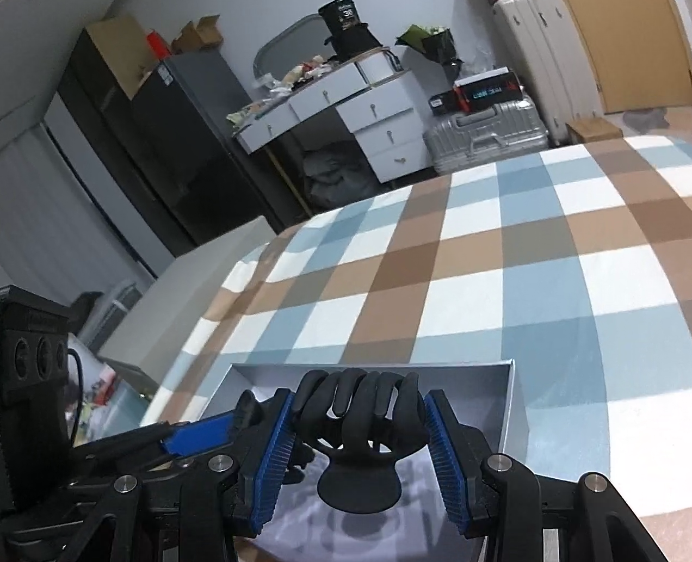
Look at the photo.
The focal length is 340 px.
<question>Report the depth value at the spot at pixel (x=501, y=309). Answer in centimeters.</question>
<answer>Estimated at 21.8 centimeters.</answer>
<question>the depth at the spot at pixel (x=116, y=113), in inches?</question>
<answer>Looks like 72.4 inches.</answer>
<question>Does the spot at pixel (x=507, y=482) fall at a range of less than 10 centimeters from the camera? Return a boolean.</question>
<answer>true</answer>
